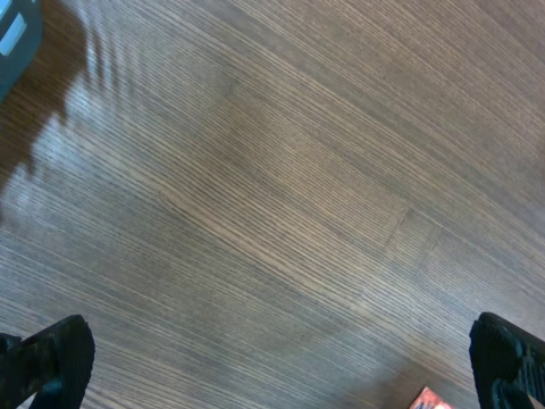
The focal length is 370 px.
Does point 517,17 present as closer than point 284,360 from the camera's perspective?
No

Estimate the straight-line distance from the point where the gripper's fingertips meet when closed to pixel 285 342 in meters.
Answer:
0.183

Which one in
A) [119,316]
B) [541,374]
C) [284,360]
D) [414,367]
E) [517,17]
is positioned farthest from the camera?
[517,17]

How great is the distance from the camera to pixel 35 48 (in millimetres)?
230

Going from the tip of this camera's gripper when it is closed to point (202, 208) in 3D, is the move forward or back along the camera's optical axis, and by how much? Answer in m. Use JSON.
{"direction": "forward", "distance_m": 0.160}

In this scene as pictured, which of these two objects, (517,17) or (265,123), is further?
(517,17)

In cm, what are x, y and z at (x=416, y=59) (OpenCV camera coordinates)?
(11.7, -11.8, 29.6)

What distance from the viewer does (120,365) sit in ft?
0.790

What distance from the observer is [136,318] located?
0.244 m

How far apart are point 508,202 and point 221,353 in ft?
0.885

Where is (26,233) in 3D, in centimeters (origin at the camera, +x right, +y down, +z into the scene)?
(-15.1, 1.8, 23.0)

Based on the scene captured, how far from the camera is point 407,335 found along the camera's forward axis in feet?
0.948

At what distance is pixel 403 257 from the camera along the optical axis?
0.290 m

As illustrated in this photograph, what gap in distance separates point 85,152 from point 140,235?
63 millimetres

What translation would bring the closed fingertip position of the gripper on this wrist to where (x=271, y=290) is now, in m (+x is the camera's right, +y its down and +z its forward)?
(-0.002, 0.028, 0.170)

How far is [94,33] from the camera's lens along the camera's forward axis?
24.1 centimetres

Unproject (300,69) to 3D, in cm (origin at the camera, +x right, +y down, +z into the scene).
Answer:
(2.1, -10.0, 27.3)

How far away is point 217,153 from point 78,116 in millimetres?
90

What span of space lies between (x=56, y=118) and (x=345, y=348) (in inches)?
10.04

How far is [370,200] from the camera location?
284 millimetres

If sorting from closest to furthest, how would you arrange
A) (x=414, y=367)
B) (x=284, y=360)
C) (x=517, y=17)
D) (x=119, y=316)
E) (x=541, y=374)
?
(x=541, y=374), (x=119, y=316), (x=284, y=360), (x=414, y=367), (x=517, y=17)

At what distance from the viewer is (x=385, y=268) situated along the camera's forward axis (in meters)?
0.286

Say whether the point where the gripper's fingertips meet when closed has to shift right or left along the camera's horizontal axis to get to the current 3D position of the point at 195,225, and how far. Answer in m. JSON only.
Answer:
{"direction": "left", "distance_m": 0.054}

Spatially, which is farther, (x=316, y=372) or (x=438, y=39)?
(x=438, y=39)

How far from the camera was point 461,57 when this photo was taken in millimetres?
306

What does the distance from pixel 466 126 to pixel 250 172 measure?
19.0 centimetres
